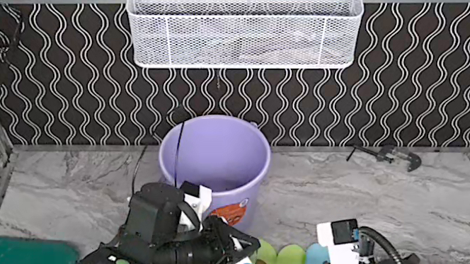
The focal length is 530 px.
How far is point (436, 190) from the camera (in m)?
1.167
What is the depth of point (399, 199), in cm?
114.3
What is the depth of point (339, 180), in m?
1.174
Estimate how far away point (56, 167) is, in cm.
120.1
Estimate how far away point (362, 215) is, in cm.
111.1
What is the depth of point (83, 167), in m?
1.195
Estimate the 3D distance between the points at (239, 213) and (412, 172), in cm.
43.5
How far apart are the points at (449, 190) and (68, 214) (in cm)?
83.2
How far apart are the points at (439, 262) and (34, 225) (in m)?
0.823
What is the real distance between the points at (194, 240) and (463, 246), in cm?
63.0
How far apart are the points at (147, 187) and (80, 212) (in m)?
0.493
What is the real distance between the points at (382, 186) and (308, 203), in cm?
17.6
